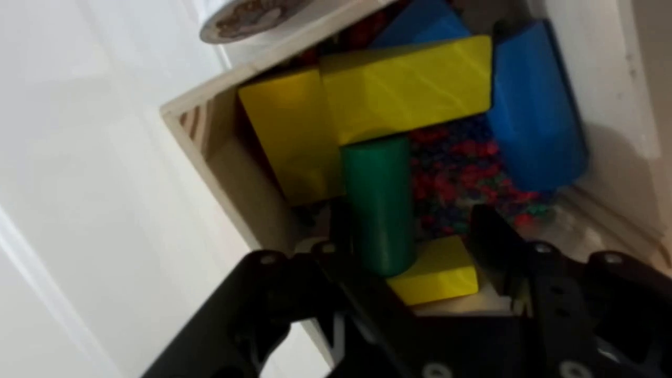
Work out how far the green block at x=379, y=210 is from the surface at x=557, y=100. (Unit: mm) 78 mm.
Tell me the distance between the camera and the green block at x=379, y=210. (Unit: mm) 159 mm.
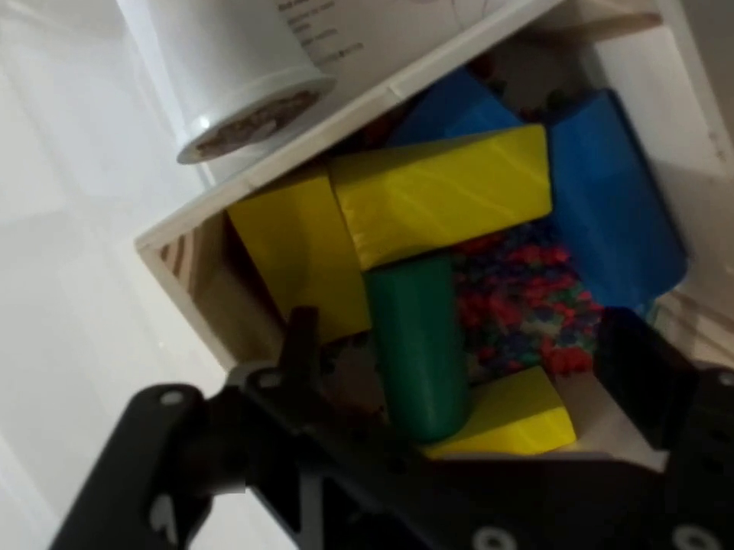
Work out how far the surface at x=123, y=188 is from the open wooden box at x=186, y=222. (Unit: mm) 71 mm.
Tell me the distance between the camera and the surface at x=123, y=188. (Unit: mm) 189 mm.
